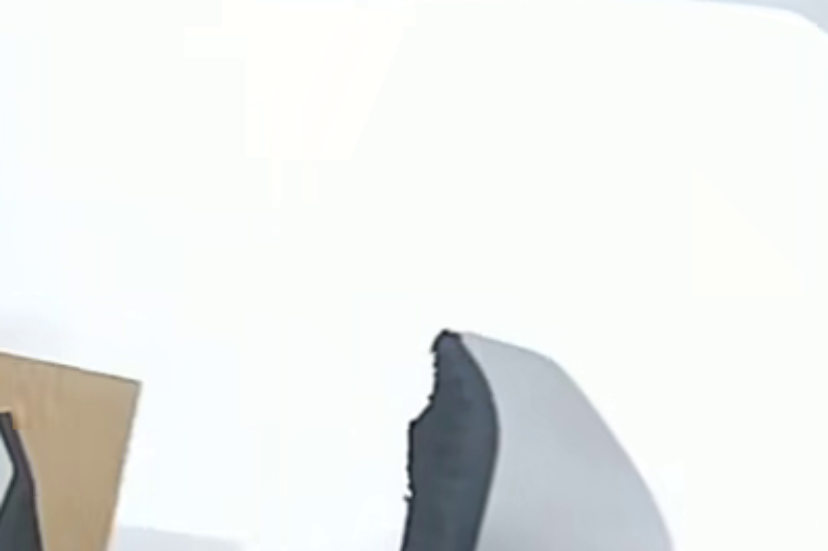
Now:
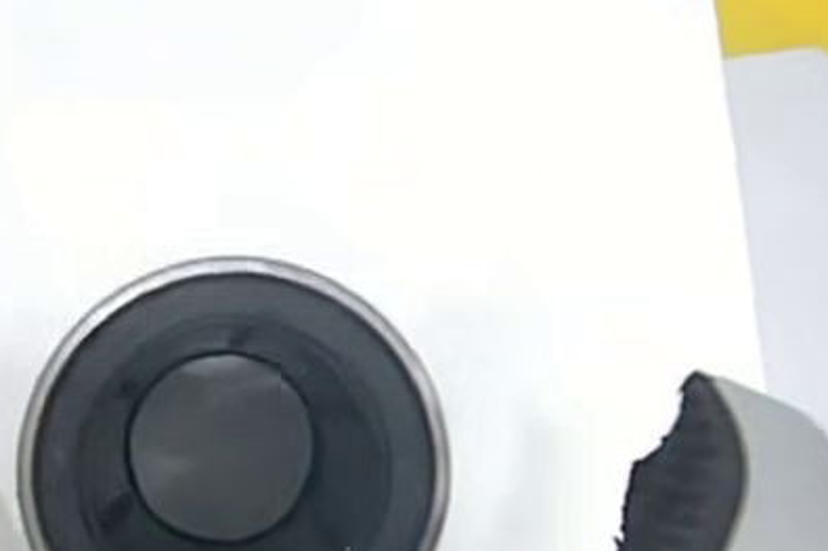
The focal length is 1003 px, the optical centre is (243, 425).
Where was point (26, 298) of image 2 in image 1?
out of view
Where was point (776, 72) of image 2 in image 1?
out of view
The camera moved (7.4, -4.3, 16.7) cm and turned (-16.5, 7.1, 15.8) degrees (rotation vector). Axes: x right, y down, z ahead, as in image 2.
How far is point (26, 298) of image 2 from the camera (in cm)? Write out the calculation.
In image 1: out of view, so can't triangulate
Depth ≈ 18.5 cm
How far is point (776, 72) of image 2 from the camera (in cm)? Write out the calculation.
In image 1: out of view, so can't triangulate
Depth ≈ 79.5 cm
